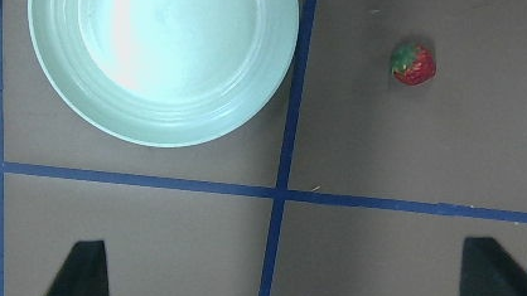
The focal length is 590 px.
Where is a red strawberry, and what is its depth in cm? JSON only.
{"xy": [411, 59], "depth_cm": 44.1}
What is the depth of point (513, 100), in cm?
47.8
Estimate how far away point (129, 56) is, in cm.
45.6
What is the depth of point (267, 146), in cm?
48.9
